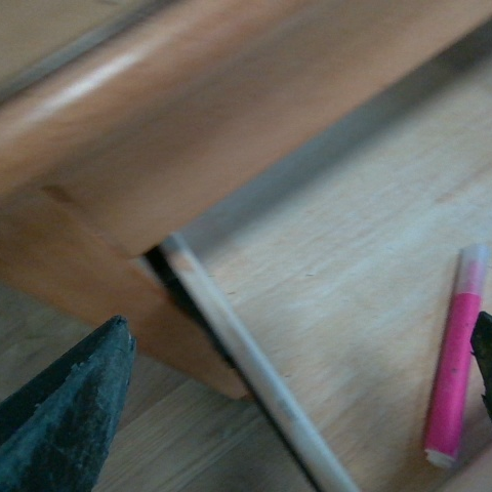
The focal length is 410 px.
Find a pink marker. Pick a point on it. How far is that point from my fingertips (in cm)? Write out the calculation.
Where the fingertips would meet: pixel (298, 326), depth ≈ 10.2 cm
Pink marker: pixel (443, 431), depth ≈ 21.0 cm
Forward = object depth − fingertip depth = 21.0 − 10.2 = 10.8 cm
Right of the fingertips ≈ 8.6 cm
Down from the fingertips ≈ 7.5 cm
Straight-line distance = √(forward² + right² + down²) = √(10.8² + 8.6² + 7.5²) = 15.7 cm
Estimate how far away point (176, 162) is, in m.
0.154
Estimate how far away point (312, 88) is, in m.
0.167
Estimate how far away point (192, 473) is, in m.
0.531
